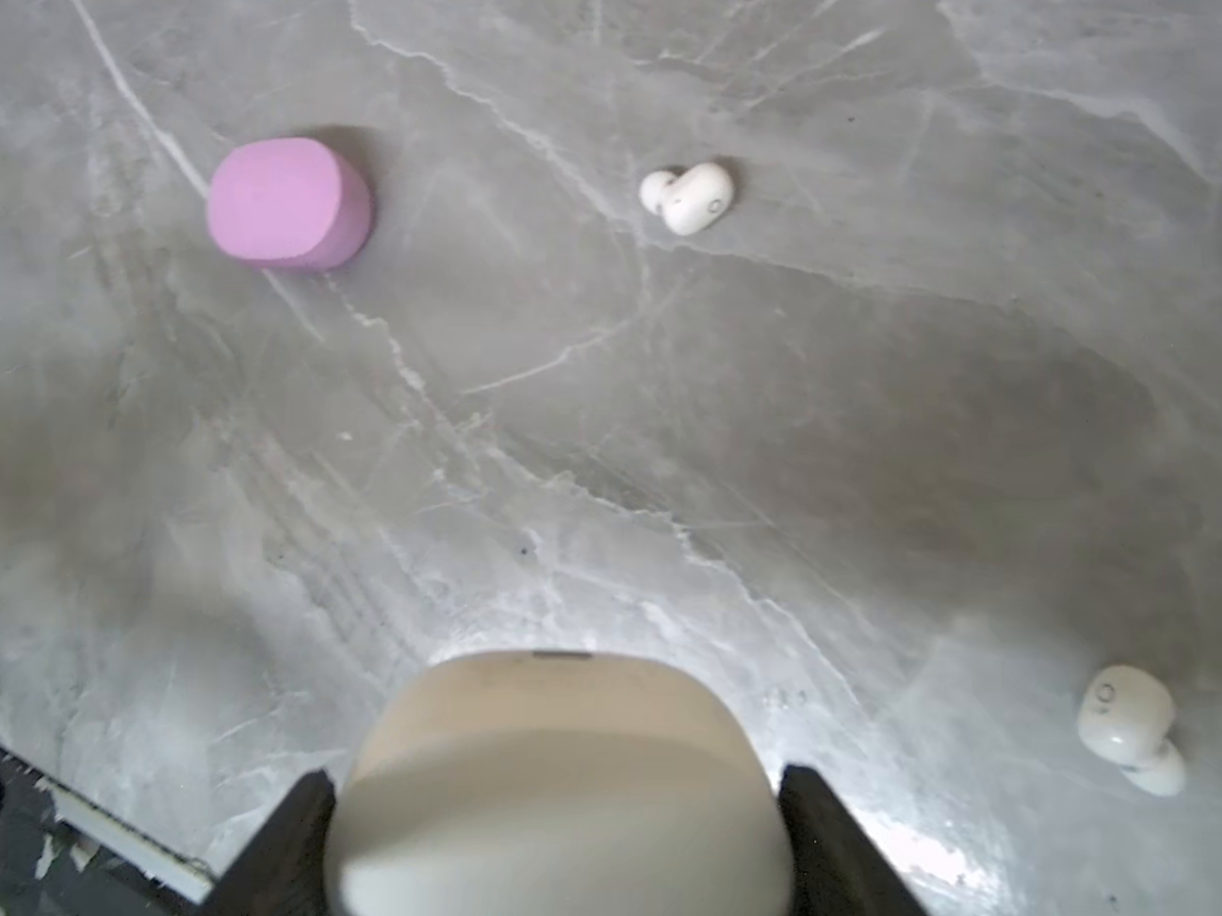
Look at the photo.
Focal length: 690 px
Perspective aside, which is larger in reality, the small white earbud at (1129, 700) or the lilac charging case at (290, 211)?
lilac charging case
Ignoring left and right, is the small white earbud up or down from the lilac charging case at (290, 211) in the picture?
down
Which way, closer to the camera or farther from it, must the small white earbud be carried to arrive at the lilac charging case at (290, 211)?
farther
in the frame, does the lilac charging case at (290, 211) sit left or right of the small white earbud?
left
